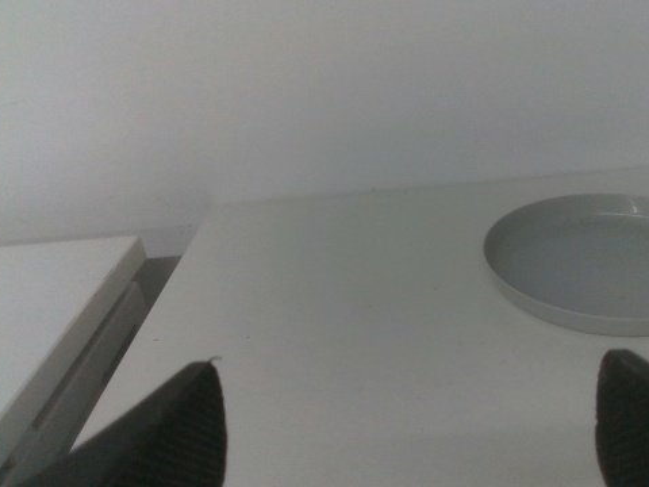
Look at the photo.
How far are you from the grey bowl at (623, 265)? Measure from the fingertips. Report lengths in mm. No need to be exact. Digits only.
404
